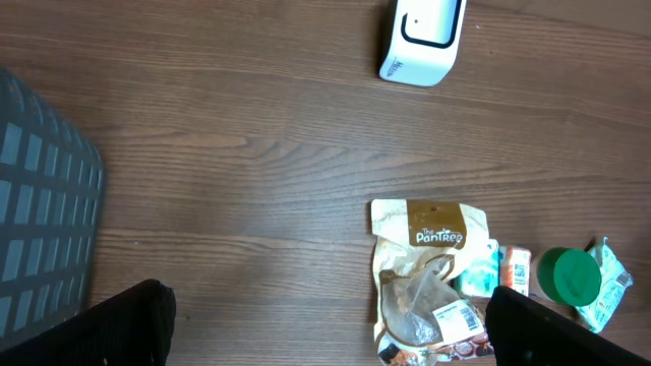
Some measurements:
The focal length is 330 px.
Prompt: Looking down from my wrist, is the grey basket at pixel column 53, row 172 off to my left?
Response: Yep

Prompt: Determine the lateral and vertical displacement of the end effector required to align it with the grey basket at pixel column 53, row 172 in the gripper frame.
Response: 21.3 cm left, 3.2 cm down

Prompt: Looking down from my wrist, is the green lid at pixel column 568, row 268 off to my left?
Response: Nope

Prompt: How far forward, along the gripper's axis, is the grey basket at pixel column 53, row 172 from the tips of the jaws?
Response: 16.2 cm

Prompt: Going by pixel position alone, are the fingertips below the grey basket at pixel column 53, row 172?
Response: Yep

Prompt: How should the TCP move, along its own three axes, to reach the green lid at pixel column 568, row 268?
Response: 28.0 cm right, 18.3 cm down, 22.8 cm forward

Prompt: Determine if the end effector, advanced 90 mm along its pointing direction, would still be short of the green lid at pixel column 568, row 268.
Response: Yep

